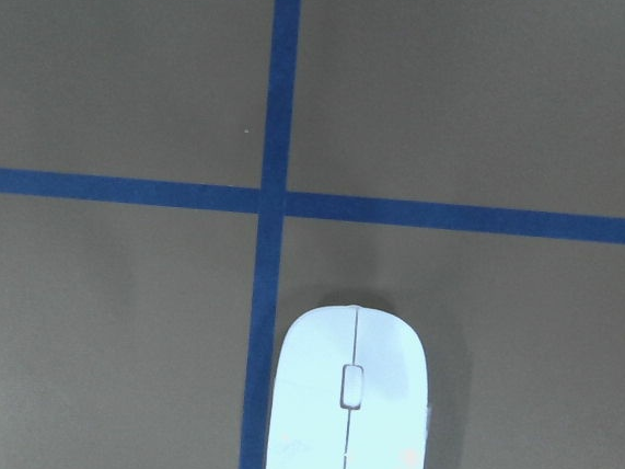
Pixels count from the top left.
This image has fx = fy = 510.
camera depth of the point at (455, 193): 19.6 cm
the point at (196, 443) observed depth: 21.0 cm
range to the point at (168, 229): 20.2 cm
